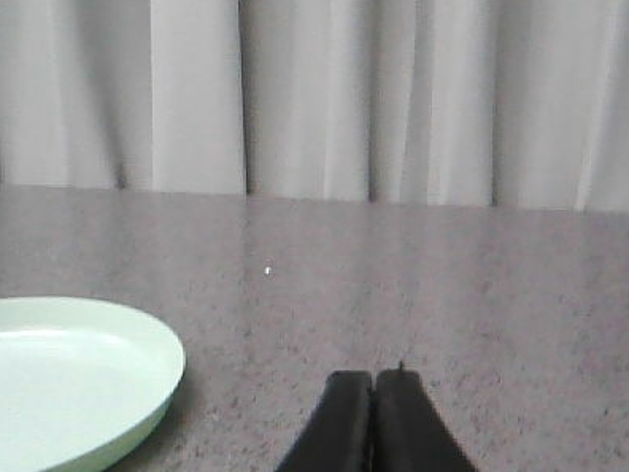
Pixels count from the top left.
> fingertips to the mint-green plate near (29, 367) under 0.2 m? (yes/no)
no
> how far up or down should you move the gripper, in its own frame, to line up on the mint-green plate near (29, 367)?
down: 0.155 m
